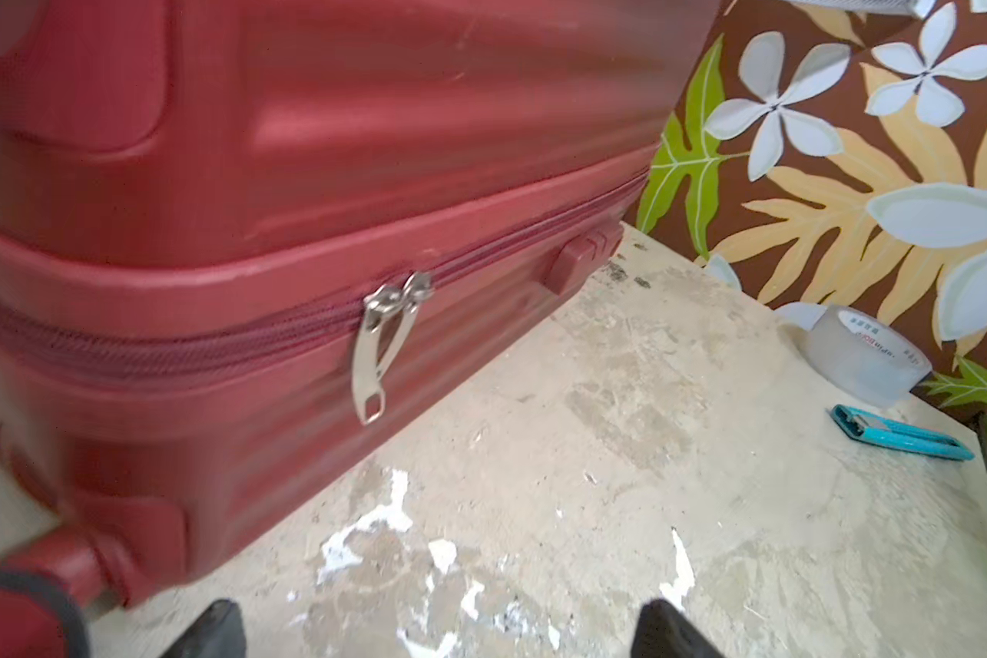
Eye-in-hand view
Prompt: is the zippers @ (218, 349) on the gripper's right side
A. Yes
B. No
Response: B

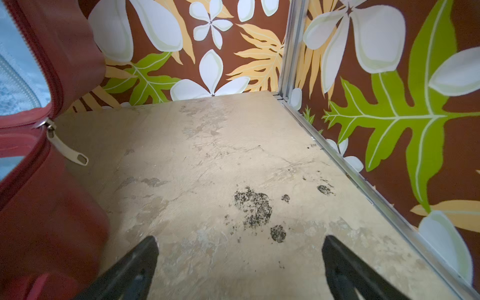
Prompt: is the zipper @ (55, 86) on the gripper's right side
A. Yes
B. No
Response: B

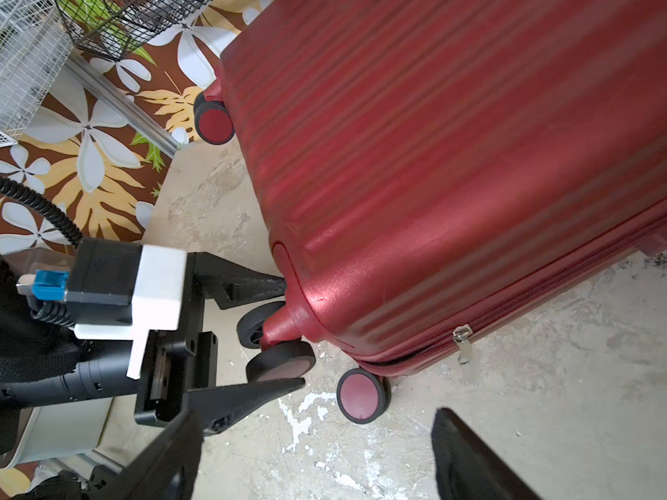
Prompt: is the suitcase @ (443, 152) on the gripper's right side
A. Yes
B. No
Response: A

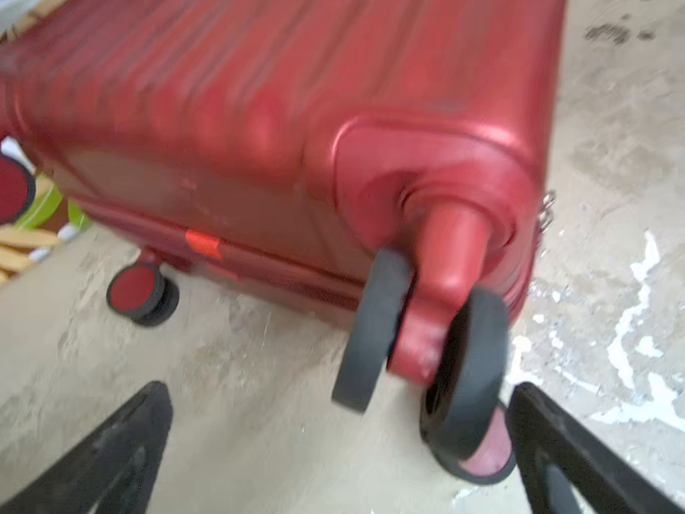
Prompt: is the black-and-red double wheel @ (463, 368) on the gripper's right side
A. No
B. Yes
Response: B

